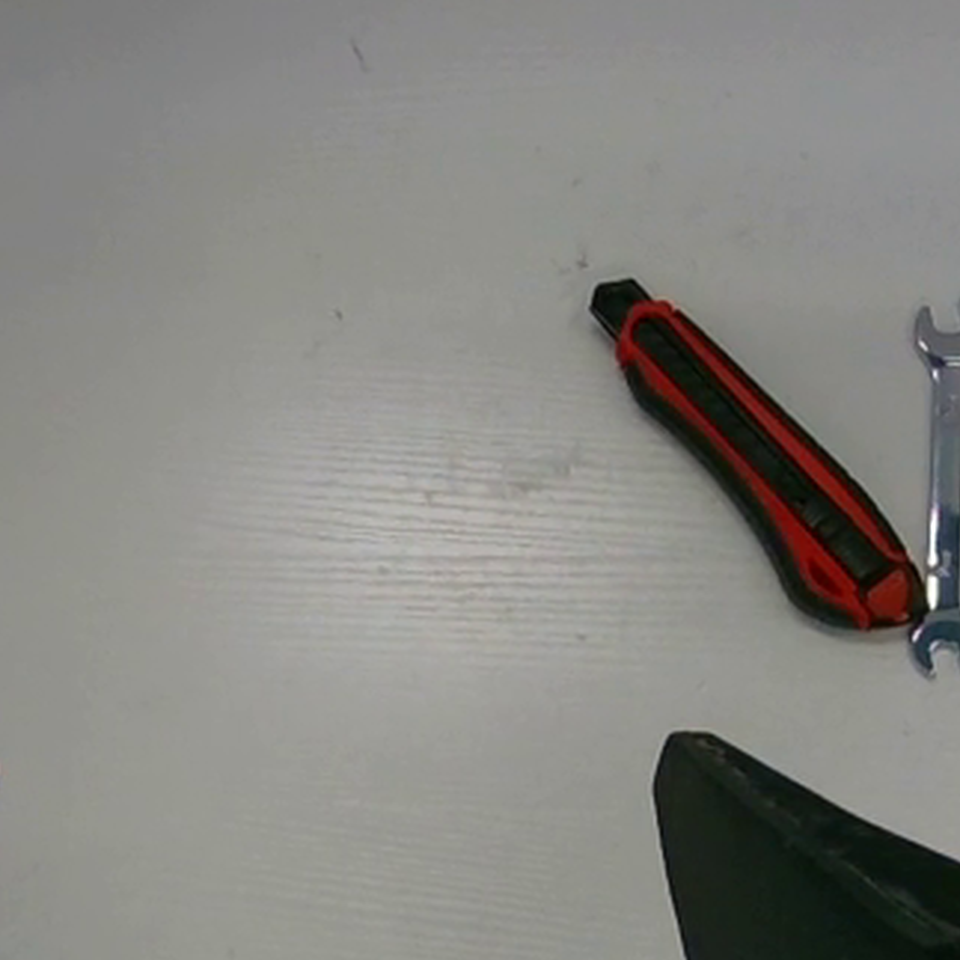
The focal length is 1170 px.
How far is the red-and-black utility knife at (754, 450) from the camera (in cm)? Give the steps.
Real size ≈ 15.4 cm
Endpoints: (622, 279), (889, 625)
Apparent size = √((889 - 622)² + (625 - 279)²) = 437 px
Distance from the camera = focal length × real size / apparent size = 1170 × 15.4 / 437 = 41.2 cm
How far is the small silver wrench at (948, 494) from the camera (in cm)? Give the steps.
Real size ≈ 11.3 cm
Endpoints: (946, 646), (952, 334)
Apparent size = √((952 - 946)² + (646 - 334)²) = 312 px
Distance from the camera = focal length × real size / apparent size = 1170 × 11.3 / 312 = 42.4 cm
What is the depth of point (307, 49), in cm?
48.2
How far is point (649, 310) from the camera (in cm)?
41.6
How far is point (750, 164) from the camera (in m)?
0.437
